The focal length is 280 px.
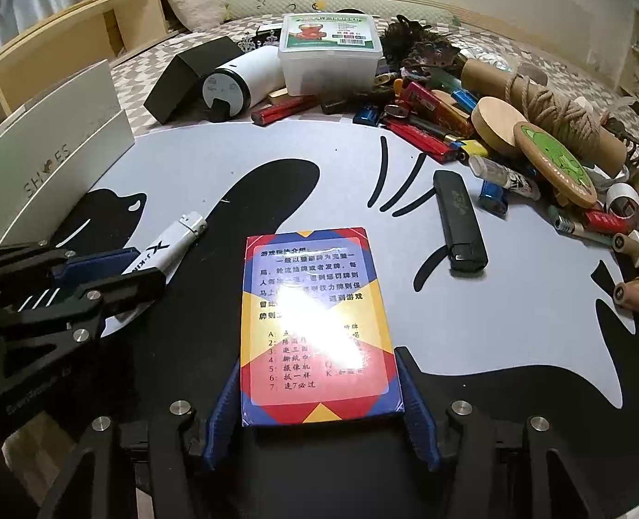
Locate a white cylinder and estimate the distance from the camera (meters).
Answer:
(239, 83), 0.238 meters

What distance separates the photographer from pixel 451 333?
12.1 cm

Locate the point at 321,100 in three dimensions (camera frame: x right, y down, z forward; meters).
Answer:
(0.002, -0.174, 0.275)

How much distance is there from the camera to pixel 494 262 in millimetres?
145

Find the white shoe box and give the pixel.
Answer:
[50,170]

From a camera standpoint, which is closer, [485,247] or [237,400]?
[237,400]

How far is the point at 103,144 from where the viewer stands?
0.23m

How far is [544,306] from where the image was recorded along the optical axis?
0.12m

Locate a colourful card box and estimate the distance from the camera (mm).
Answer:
(313,295), 116 mm

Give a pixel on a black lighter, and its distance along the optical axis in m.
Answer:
(458, 214), 0.153 m

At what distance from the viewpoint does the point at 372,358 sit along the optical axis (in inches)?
3.92

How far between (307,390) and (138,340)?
0.314 feet

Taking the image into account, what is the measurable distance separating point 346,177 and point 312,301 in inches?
4.26

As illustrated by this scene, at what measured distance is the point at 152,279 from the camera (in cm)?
13.3

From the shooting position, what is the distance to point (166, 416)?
0.06 metres

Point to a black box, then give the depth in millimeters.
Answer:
(189, 73), 230 millimeters

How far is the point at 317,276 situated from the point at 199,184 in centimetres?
13.6

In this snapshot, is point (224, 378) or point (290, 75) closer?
point (224, 378)

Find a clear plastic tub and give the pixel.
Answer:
(329,55)

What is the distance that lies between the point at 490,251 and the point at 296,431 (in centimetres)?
14.4

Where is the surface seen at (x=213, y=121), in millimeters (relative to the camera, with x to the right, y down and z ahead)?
(-116, -154, 273)

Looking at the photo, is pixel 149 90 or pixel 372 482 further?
pixel 149 90

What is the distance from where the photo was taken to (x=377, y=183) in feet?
0.61
